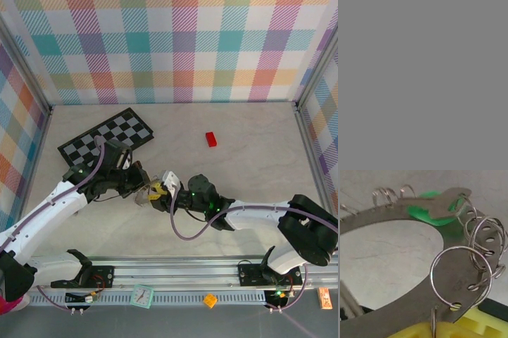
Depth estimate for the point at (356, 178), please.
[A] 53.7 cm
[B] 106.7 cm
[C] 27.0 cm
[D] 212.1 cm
C
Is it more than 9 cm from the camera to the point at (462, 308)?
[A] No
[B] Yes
B
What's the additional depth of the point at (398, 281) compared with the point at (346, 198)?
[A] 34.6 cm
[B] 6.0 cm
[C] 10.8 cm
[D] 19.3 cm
B
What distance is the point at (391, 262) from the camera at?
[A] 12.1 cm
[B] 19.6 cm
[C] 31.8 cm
C
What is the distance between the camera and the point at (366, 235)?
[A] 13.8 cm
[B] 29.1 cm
B
